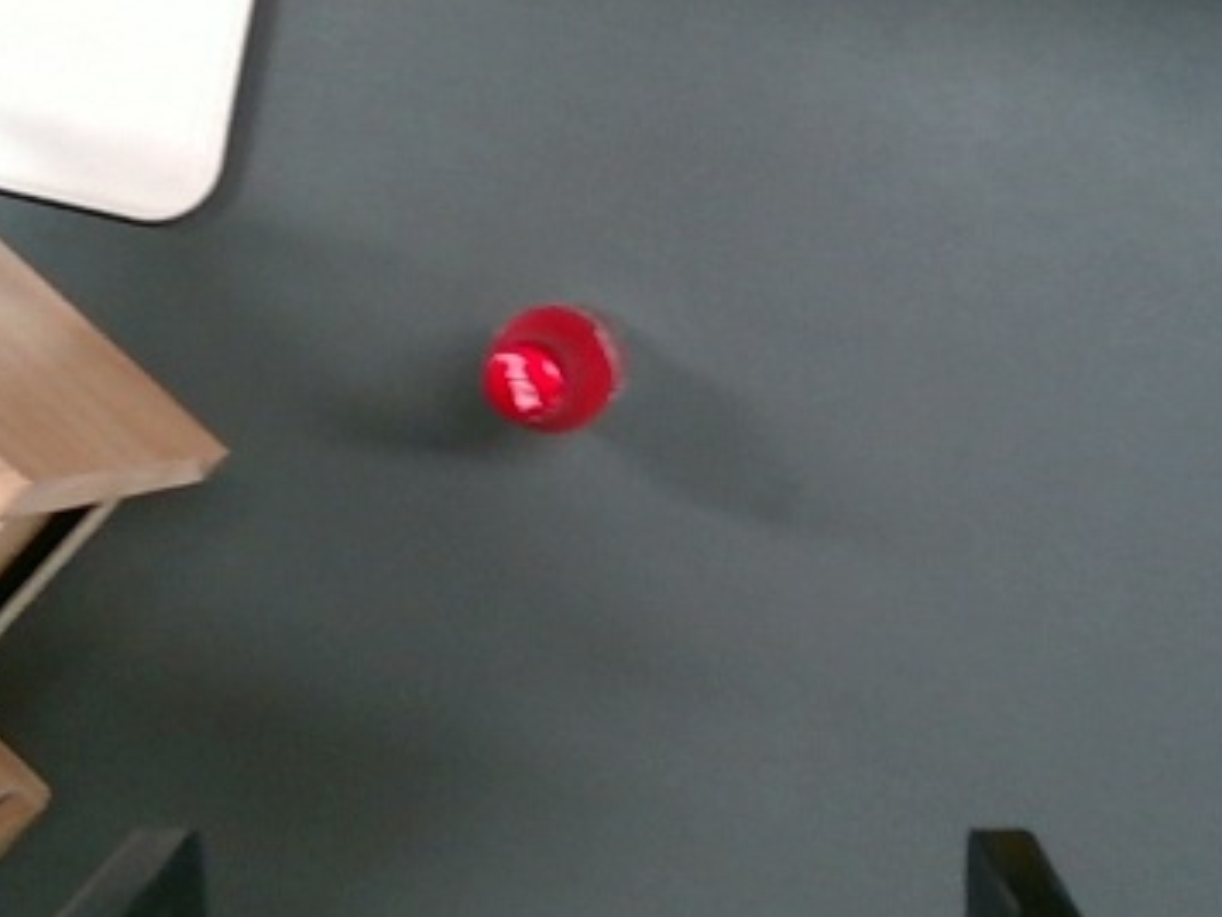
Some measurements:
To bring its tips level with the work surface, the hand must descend 49.8cm.
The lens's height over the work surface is 64.8cm.
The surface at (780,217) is 0.0cm above the work surface.
